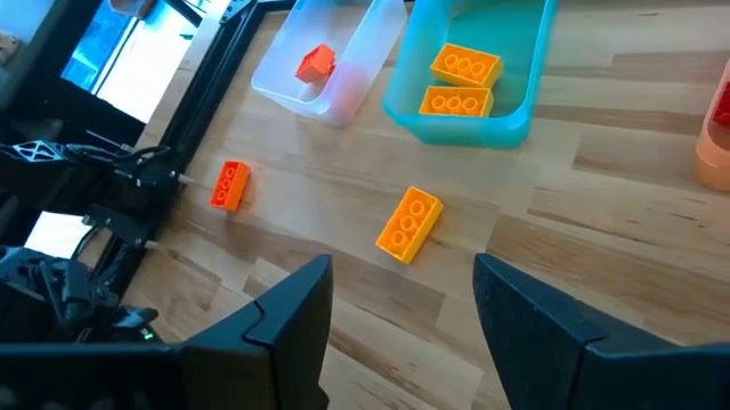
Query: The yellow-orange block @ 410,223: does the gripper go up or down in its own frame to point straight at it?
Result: Down.
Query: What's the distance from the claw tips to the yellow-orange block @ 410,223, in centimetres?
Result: 24 cm.
